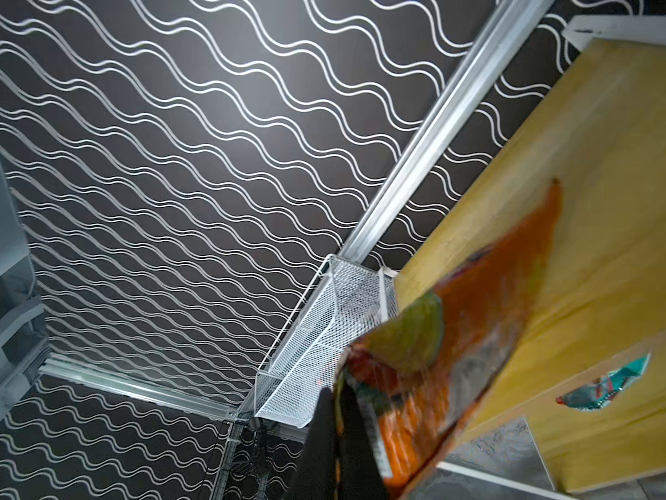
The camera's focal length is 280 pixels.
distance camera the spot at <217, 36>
295 mm
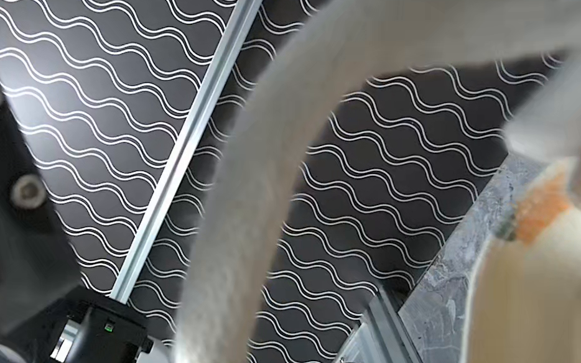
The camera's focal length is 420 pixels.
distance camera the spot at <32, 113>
556 mm
